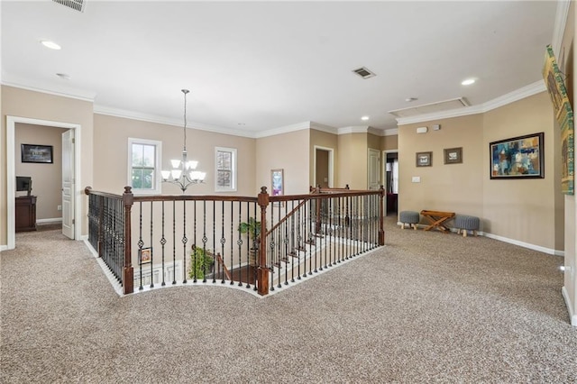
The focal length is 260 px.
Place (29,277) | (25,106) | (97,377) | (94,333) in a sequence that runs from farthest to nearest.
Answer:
1. (25,106)
2. (29,277)
3. (94,333)
4. (97,377)

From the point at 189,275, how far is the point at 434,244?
6.20 m

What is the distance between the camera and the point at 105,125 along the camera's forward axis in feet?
19.0

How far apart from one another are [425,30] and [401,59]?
2.22 feet

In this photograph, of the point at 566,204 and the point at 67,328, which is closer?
the point at 67,328

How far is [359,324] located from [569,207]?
83.4 inches

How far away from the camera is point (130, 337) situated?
1858 mm

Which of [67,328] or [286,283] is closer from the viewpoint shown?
[67,328]

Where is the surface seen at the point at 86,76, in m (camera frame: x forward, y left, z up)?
(4.06, 3.19, 1.83)

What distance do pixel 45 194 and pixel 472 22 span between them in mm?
8952

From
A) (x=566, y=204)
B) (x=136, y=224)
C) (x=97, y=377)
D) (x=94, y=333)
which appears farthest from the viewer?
(x=136, y=224)

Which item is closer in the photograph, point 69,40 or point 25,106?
point 69,40

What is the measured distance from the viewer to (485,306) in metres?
2.37

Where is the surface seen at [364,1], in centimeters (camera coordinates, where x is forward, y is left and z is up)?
(238, -70, 176)

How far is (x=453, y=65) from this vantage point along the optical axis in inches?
143

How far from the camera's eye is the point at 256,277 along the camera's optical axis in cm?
270

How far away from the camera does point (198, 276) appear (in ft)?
24.1

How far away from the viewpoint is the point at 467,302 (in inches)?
95.8

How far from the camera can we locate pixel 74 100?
4617 mm

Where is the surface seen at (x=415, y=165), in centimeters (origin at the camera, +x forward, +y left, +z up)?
(642, -316, 66)

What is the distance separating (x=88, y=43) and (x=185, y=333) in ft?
11.6

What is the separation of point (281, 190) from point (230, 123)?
2.46 m

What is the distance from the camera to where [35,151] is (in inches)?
244
